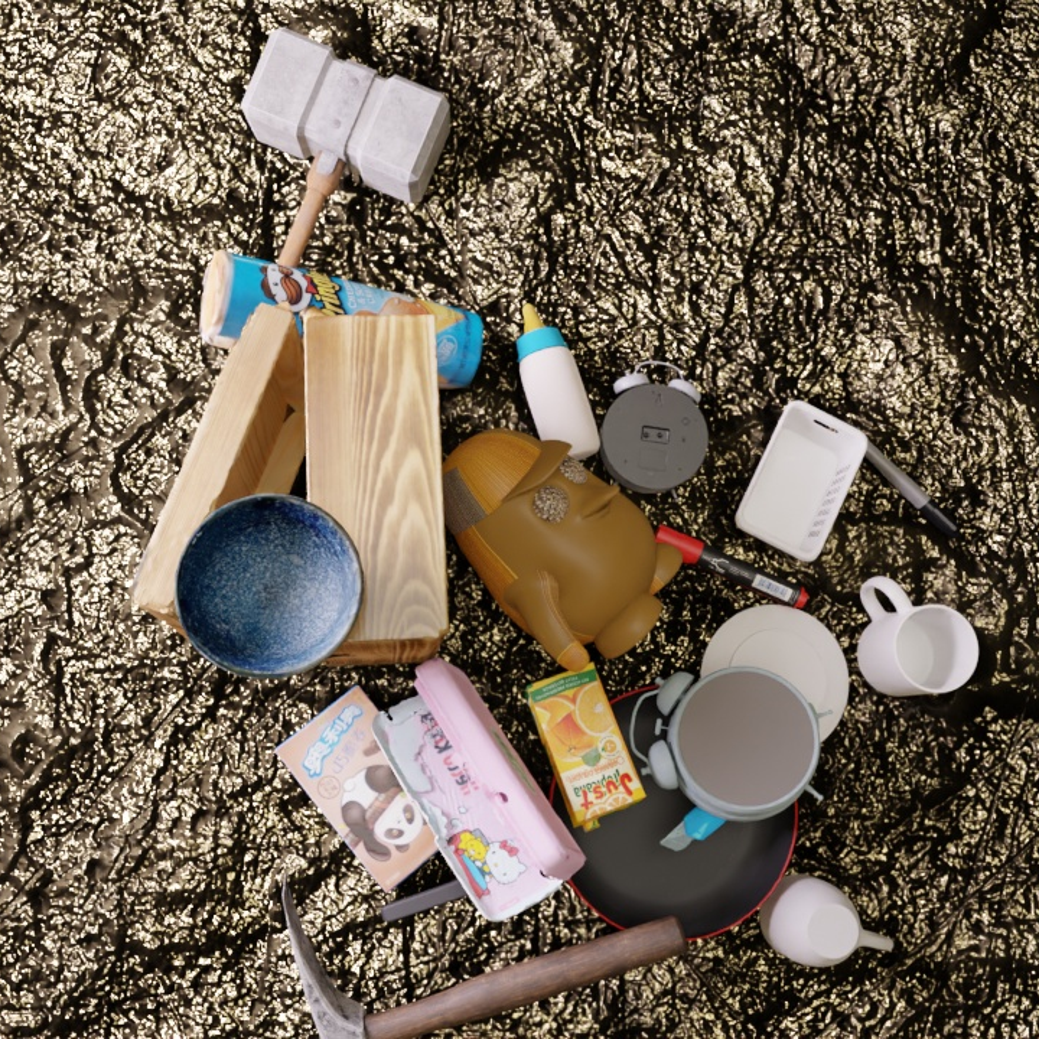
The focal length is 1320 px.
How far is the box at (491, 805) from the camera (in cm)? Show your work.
Edge pixels: (417, 669), (559, 887)
Real size parallel to the image plane ≈ 20.6 cm
Apparent size = √((559 − 417)² + (887 − 669)²) = 260 px
Depth = focal length × real size / apparent size = 1320 × 20.6 / 260 = 104.6 cm
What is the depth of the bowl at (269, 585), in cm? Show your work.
Edge pixels: (175, 582), (363, 582)
Real size parallel to the image plane ≈ 11.9 cm
Apparent size = 363 − 175 = 188 px
Depth = focal length × real size / apparent size = 1320 × 11.9 / 188 = 83.6 cm
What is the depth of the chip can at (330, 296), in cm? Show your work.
Edge pixels: (202, 295), (481, 354)
Real size parallel to the image plane ≈ 24.0 cm
Apparent size = √((481 − 202)² + (354 − 295)²) = 285 px
Depth = focal length × real size / apparent size = 1320 × 24.0 / 285 = 111.2 cm
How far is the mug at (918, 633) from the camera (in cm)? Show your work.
Edge pixels: (857, 642), (978, 641)
Real size parallel to the image plane ≈ 10.5 cm
Apparent size = √((978 − 857)² + (642 − 641)²) = 121 px
Depth = focal length × real size / apparent size = 1320 × 10.5 / 121 = 114.5 cm
